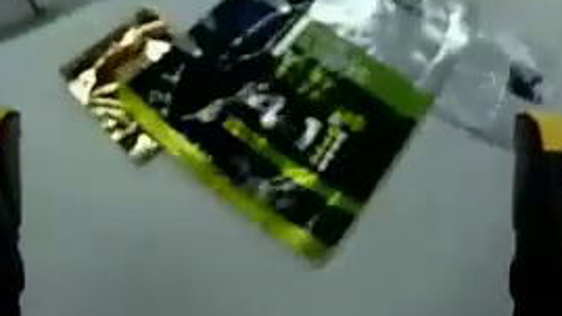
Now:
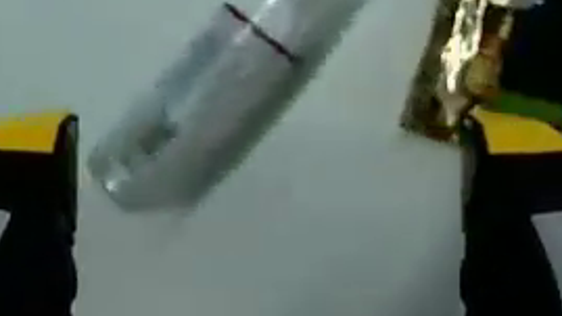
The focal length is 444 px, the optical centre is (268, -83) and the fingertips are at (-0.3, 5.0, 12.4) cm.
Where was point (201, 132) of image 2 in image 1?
out of view
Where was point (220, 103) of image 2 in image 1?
out of view
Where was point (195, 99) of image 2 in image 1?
out of view
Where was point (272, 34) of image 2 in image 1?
out of view
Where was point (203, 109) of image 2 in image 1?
out of view
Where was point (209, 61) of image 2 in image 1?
out of view
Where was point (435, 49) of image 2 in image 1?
[109, 42]
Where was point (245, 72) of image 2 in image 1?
out of view
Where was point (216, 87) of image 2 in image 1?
out of view
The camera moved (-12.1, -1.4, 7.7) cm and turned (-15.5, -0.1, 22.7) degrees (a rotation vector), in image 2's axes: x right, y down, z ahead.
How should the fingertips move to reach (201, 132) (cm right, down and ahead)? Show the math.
In image 1: out of view, so can't triangulate
Depth ≈ 13.3 cm
Right of the camera ≈ -2.2 cm
Down from the camera ≈ 7.1 cm
From the fingertips = (right, down, depth) - fingertips = (-2.2, 7.1, 13.3) - (-0.3, 5.0, 12.4) = (-1.9, 2.1, 0.9) cm
Between the fingers? no
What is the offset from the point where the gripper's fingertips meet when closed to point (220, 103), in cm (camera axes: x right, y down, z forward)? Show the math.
In image 1: out of view, so can't triangulate
Depth ≈ 13.5 cm
Right of the camera ≈ -1.6 cm
Down from the camera ≈ 6.0 cm
From the fingertips = (right, down, depth) - fingertips = (-1.6, 6.0, 13.5) - (-0.3, 5.0, 12.4) = (-1.3, 1.0, 1.1) cm
Between the fingers? maybe
